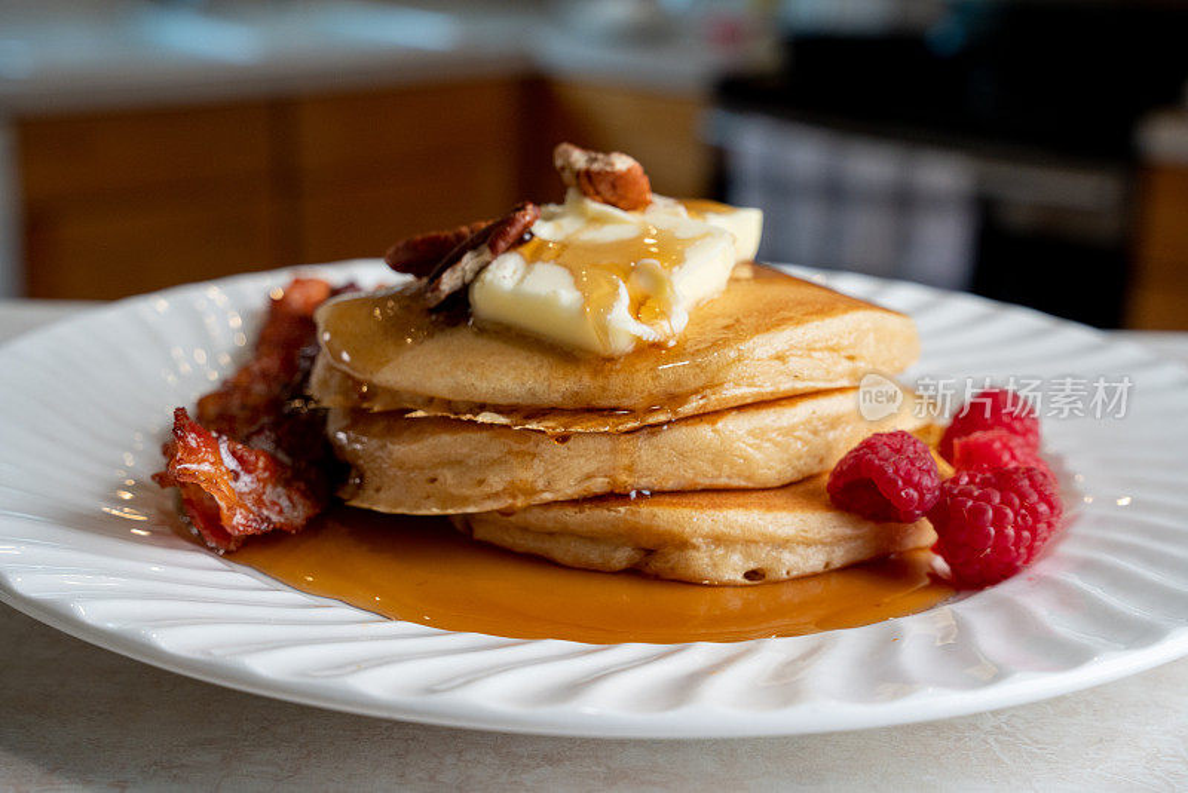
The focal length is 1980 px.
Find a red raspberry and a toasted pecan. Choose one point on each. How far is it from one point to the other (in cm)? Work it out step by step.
Red raspberry: at (994, 521), depth ~ 33.2 cm
Toasted pecan: at (478, 253), depth ~ 34.9 cm
Difference in the image plane ~ 9.9 cm
Depth difference = 34.9 - 33.2 = 1.7 cm
Distance = sqrt(difference in the image plane**2 + depth difference**2) = sqrt(9.9**2 + 1.7**2) = 10.0 cm
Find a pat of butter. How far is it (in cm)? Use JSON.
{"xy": [615, 272], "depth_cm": 33.7}
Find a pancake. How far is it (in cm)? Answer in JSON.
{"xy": [645, 379], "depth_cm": 33.1}
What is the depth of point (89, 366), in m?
0.41
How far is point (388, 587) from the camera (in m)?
0.33
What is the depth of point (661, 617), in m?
0.33
